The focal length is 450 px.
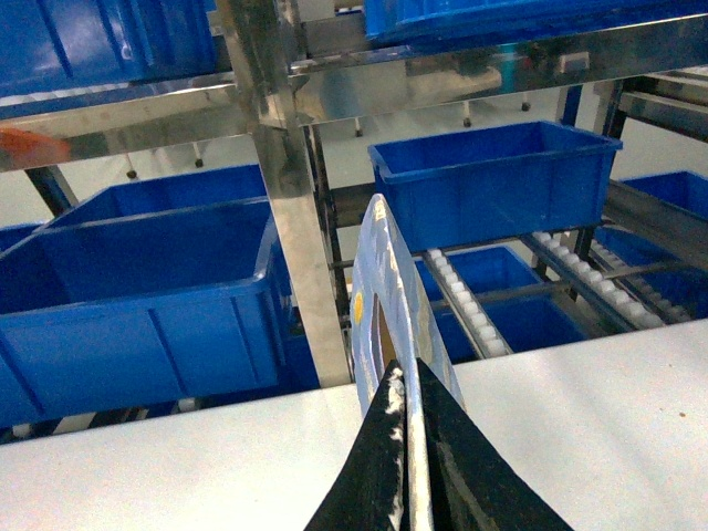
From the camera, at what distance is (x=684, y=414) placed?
1.438 ft

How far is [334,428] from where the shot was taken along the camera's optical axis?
0.47 meters

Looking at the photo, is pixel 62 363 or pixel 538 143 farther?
pixel 538 143

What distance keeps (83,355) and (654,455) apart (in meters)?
0.64

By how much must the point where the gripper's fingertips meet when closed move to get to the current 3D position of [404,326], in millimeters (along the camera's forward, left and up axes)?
(2, -1, 10)

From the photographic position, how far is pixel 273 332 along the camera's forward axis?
1.890ft

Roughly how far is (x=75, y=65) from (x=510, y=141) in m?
0.96

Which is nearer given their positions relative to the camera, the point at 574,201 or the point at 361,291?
the point at 361,291

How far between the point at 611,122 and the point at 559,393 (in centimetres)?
87.9

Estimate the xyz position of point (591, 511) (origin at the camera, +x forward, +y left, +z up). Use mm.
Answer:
(380, -198, -209)

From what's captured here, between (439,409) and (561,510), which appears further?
(561,510)

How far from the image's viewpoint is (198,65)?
0.75 meters

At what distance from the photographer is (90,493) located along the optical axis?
451 mm

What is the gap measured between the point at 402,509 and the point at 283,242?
34.2 centimetres

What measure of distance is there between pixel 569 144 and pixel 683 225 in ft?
1.03

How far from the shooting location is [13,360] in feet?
1.76

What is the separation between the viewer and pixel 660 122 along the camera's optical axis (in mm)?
954

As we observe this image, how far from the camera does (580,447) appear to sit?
425 millimetres

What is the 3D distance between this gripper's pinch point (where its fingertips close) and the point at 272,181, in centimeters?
28.6

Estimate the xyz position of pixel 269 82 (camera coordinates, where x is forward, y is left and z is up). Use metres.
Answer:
(0.311, 0.066, 0.134)

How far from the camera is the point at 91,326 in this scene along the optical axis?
523 mm

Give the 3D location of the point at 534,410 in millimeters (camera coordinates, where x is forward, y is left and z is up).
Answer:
(462, -180, -146)

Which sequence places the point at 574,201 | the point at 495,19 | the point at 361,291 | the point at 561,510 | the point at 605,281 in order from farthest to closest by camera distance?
the point at 574,201 → the point at 605,281 → the point at 561,510 → the point at 495,19 → the point at 361,291

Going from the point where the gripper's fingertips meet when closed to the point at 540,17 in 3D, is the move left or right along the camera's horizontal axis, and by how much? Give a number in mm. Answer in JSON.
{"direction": "right", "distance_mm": 117}

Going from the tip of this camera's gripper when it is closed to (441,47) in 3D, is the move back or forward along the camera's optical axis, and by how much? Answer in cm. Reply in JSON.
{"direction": "forward", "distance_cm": 21.5}

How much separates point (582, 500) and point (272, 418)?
0.31 m

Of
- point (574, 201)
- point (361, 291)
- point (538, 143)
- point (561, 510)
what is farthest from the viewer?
point (538, 143)
